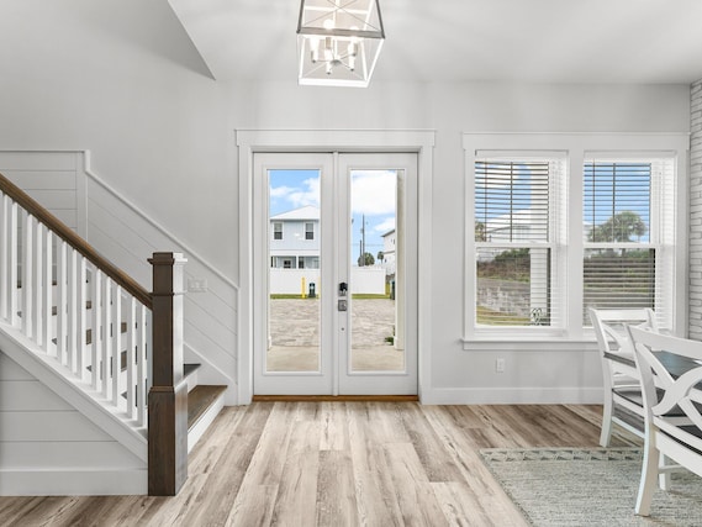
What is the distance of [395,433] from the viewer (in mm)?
3284

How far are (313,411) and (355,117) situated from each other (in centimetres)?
247

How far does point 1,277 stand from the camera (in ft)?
7.70

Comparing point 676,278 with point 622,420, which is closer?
point 622,420

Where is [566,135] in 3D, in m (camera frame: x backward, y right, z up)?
(-4.00, 1.84, 1.09)

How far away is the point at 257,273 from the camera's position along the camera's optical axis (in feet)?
13.2

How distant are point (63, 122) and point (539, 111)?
4.03m

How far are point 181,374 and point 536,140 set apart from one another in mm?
3355

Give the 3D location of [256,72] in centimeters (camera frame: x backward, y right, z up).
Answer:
(-367, -76, 153)

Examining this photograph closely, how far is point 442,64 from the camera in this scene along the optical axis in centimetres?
361

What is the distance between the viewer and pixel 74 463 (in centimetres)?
238

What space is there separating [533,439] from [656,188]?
8.26ft

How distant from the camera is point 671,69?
373 centimetres

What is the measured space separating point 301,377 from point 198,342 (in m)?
0.94

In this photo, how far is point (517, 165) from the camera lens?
13.4 ft

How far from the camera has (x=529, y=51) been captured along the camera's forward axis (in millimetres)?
3382

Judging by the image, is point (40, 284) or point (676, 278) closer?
point (40, 284)

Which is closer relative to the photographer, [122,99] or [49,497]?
[49,497]

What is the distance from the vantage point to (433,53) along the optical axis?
341 centimetres

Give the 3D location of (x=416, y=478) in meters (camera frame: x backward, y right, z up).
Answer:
(-2.61, 0.36, -1.21)

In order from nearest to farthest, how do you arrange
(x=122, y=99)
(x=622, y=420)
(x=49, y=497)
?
(x=49, y=497) < (x=622, y=420) < (x=122, y=99)

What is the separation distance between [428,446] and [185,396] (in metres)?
1.59

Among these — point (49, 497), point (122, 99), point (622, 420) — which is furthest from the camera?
point (122, 99)
